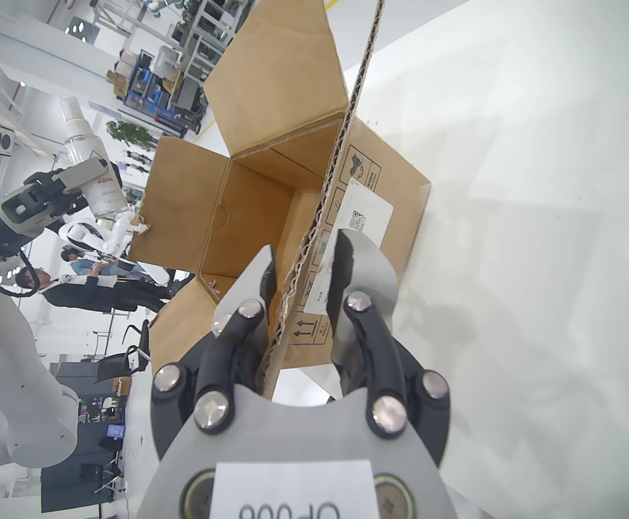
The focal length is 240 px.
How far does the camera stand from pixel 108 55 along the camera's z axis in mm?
4334

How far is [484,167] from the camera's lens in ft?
0.806

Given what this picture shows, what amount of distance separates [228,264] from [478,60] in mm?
478

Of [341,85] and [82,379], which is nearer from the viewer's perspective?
[341,85]

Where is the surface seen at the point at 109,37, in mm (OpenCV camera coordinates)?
(-3860, -4271, 4228)

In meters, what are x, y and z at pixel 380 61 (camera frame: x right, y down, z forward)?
(0.136, -0.340, 0.400)

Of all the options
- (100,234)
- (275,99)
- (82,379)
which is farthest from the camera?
(82,379)

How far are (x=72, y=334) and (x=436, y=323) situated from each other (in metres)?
6.198

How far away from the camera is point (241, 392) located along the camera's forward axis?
0.207 ft

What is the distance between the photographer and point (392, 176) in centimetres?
22.7

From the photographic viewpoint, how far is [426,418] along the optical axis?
6.0 centimetres

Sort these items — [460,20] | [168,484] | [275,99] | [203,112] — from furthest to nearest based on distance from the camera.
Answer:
[203,112] > [460,20] > [275,99] > [168,484]

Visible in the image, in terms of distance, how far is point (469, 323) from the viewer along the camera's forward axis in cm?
23.1

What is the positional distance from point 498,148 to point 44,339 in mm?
6466

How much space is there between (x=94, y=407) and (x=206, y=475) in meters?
5.636

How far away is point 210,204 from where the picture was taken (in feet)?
1.311

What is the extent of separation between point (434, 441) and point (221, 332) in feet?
0.227

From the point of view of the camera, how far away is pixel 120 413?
396.1cm

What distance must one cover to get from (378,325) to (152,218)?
1.292 feet

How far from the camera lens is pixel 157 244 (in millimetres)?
373

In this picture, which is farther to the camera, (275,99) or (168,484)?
(275,99)

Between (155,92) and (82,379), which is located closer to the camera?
(82,379)

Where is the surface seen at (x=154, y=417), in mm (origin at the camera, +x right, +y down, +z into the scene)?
(-39, 44, 59)
